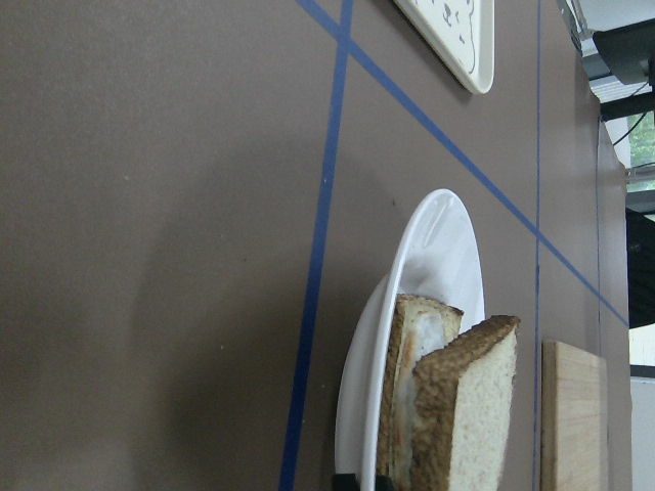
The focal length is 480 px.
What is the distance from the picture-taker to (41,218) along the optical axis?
141mm

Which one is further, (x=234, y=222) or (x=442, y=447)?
(x=234, y=222)

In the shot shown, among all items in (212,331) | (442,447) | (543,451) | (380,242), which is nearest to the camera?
(442,447)

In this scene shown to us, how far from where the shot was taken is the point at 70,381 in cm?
14.5

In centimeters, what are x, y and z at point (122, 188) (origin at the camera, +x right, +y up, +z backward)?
(-7.0, 2.0, -16.1)

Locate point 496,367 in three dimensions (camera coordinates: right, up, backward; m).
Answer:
(0.070, -0.050, -0.197)

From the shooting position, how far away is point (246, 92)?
0.209 metres

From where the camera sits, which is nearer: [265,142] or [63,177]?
[63,177]

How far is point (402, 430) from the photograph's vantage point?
0.562 feet

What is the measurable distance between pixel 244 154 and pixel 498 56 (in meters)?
0.382

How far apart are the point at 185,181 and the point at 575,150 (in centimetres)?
74.2

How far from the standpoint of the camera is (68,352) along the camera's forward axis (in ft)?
0.476

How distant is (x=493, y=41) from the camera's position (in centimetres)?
47.4

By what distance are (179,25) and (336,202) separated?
0.113m

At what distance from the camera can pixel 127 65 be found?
0.543 ft

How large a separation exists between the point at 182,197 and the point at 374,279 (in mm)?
135

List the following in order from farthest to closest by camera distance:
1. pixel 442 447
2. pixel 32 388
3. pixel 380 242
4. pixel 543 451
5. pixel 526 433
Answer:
1. pixel 543 451
2. pixel 526 433
3. pixel 380 242
4. pixel 442 447
5. pixel 32 388

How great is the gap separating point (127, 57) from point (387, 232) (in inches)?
6.96

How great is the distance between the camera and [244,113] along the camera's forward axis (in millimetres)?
207

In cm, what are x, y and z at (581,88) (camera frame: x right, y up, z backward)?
(44.2, 27.9, -82.7)

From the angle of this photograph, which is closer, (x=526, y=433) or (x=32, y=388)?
(x=32, y=388)

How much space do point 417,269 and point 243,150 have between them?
0.339 feet

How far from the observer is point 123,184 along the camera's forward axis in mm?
162
